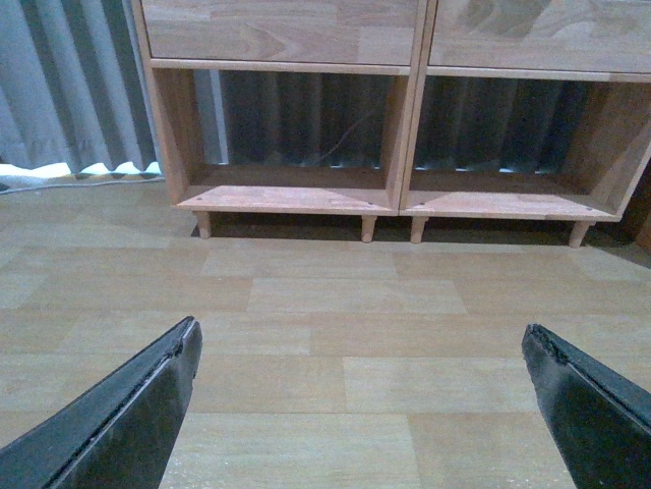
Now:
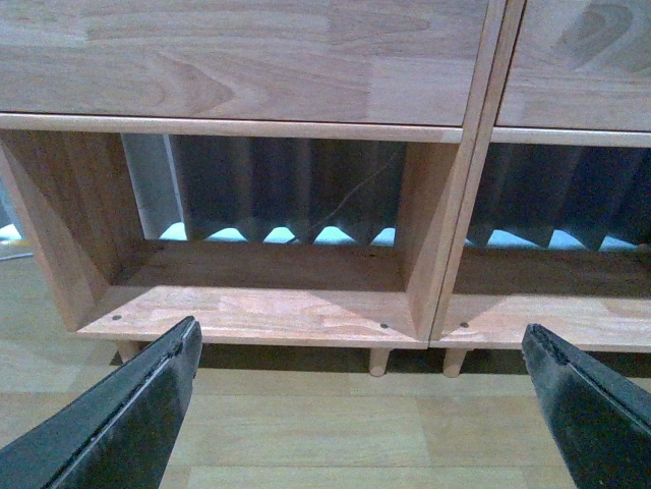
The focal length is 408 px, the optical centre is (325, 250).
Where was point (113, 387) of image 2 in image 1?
on the gripper
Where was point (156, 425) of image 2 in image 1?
on the gripper
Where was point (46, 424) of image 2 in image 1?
on the gripper
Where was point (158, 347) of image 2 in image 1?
on the gripper
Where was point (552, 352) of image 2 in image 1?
on the gripper
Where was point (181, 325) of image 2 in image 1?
on the gripper
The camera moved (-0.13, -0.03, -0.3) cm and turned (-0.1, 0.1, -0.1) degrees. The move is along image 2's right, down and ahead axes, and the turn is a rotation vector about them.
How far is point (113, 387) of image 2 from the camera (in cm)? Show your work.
In image 1: it moves with the camera, so can't triangulate
Depth by eye ≈ 7.3 cm
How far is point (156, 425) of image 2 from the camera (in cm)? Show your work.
In image 1: it moves with the camera, so can't triangulate
Depth by eye ≈ 8.0 cm
